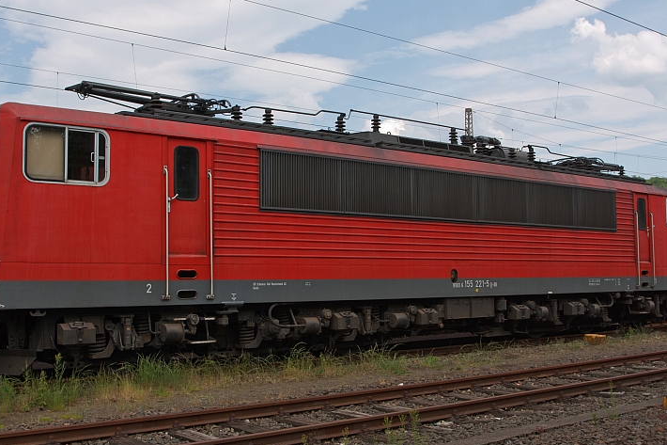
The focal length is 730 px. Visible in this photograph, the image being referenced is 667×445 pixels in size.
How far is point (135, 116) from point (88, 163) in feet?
3.36

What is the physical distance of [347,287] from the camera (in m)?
11.7

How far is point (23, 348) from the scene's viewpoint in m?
9.12

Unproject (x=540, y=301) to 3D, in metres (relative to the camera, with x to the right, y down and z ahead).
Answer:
(4.38, 1.67, 15.62)

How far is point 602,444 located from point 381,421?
213cm

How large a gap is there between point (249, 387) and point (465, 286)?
5.28m

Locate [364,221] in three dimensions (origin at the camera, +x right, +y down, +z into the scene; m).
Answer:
(0.51, -0.01, 12.06)

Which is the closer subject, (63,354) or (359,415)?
(359,415)

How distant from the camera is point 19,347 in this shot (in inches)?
357

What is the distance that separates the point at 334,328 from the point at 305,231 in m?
1.66

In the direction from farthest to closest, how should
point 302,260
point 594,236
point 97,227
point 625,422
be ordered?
point 594,236
point 302,260
point 97,227
point 625,422

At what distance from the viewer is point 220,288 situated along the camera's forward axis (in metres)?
10.2

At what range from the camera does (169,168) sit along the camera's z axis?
9.94 m

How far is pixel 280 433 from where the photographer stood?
6838mm

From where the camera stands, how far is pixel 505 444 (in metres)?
6.98

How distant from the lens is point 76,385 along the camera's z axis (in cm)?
874

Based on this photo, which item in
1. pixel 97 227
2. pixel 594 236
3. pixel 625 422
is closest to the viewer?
pixel 625 422

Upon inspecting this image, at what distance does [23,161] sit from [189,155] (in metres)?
2.27

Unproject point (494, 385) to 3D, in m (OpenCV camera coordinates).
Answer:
(2.21, 2.23, 10.08)

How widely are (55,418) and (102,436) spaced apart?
45.6 inches

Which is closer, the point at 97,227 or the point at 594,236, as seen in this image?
the point at 97,227

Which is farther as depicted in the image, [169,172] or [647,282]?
[647,282]

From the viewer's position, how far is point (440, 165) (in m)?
13.4
